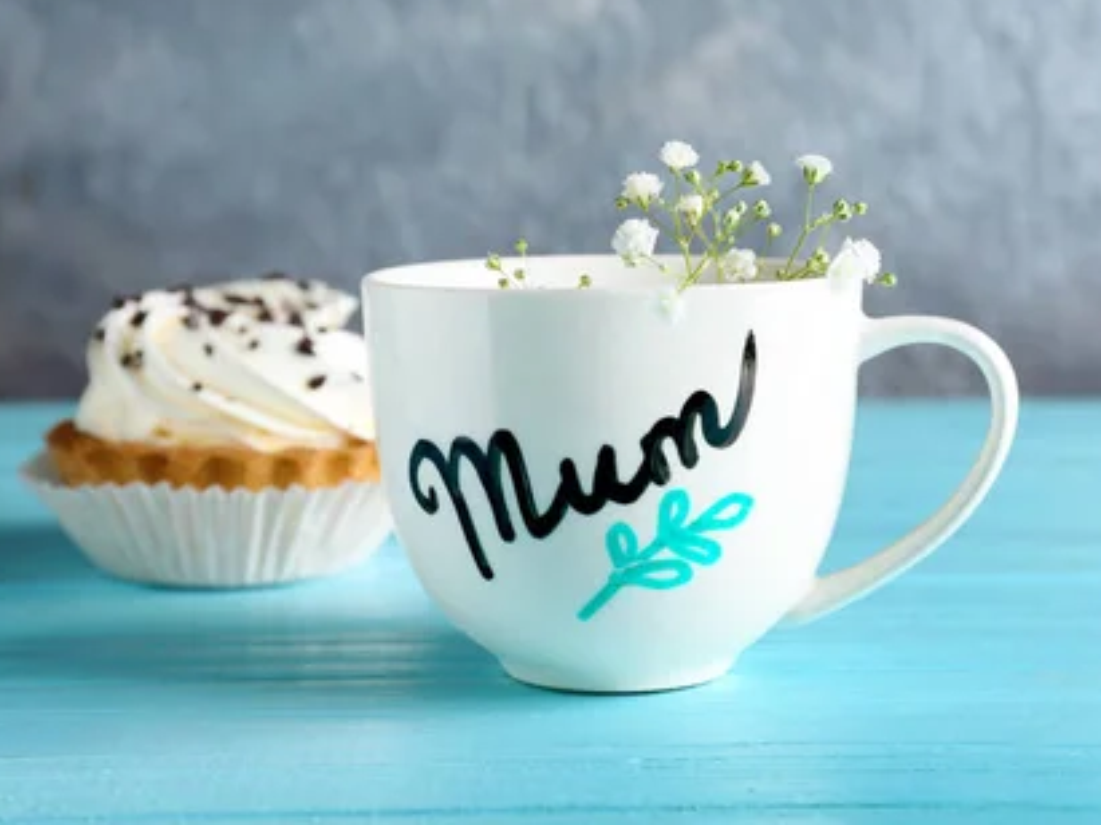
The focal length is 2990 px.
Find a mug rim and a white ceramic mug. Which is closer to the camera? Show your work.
Mug rim: pixel (574, 258), depth ≈ 60.6 cm
White ceramic mug: pixel (636, 456), depth ≈ 53.7 cm
Depths: 53.7 < 60.6
Answer: white ceramic mug
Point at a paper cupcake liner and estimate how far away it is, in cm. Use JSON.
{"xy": [215, 529], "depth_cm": 64.4}
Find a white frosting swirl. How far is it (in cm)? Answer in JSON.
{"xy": [229, 368], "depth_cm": 67.5}
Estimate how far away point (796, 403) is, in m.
0.548
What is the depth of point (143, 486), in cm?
64.2
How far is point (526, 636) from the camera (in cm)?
55.2
